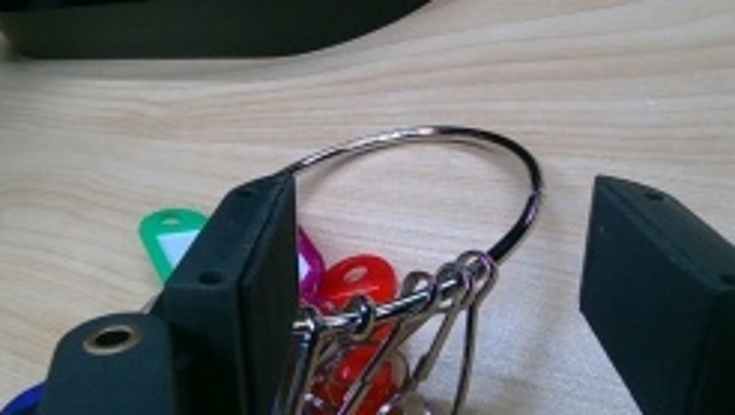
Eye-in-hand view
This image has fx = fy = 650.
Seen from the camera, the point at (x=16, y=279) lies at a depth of 0.221m.
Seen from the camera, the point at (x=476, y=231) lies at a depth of 0.166m.
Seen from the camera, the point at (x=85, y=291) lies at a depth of 0.203m.
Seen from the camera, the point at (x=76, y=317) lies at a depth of 0.196m.
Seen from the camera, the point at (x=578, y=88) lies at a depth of 0.188m.
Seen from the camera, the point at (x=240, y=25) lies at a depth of 0.251m.
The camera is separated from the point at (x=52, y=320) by 0.200m.
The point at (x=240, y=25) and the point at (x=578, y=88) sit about 0.132m from each other.
